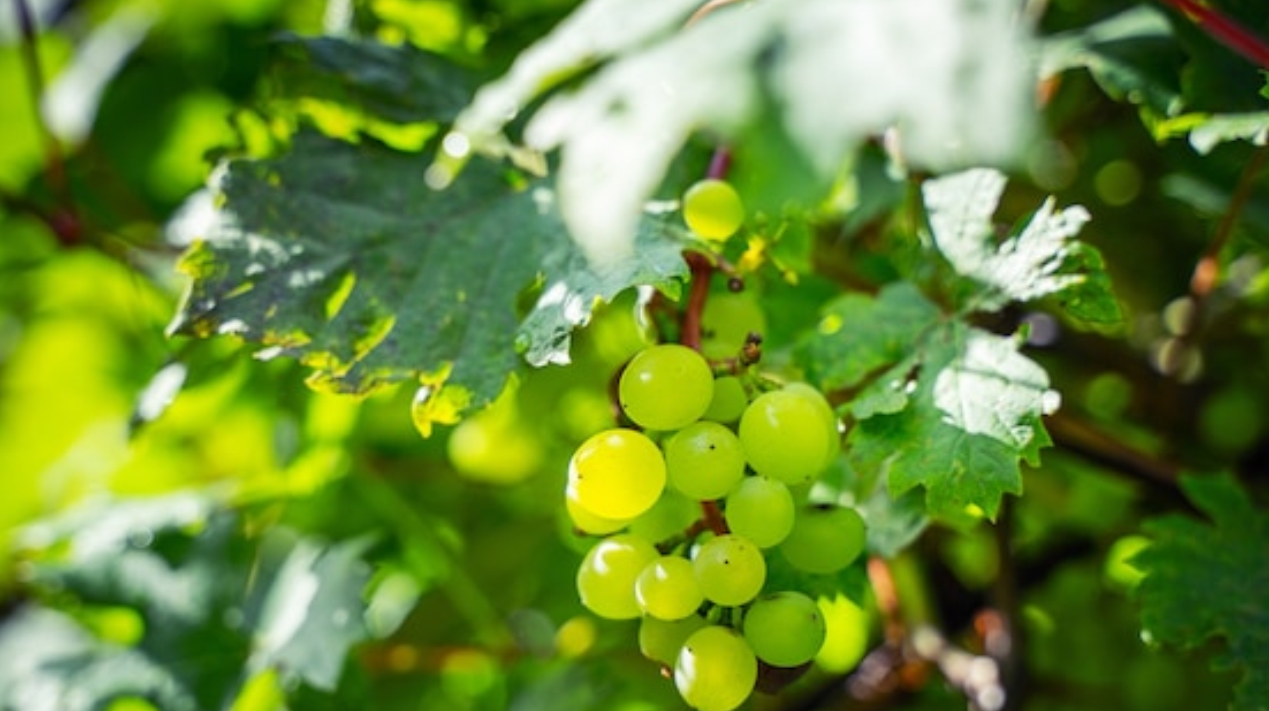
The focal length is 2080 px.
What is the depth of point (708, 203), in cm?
39.9
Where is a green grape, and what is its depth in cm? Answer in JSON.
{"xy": [666, 387], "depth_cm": 37.9}
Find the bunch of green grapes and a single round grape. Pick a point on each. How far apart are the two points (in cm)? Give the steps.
Bunch of green grapes: at (710, 518), depth ≈ 39.5 cm
Single round grape: at (616, 475), depth ≈ 38.1 cm
Difference in the image plane ≈ 2.0 cm
Depth difference = 39.5 - 38.1 = 1.4 cm
Total distance = sqrt(difference in the image plane^2 + depth difference^2) = sqrt(2.0^2 + 1.4^2) = 2.4 cm
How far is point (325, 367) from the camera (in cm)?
40.6
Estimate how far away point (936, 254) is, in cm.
41.9
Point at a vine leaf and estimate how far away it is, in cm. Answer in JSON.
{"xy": [392, 270], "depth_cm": 42.4}
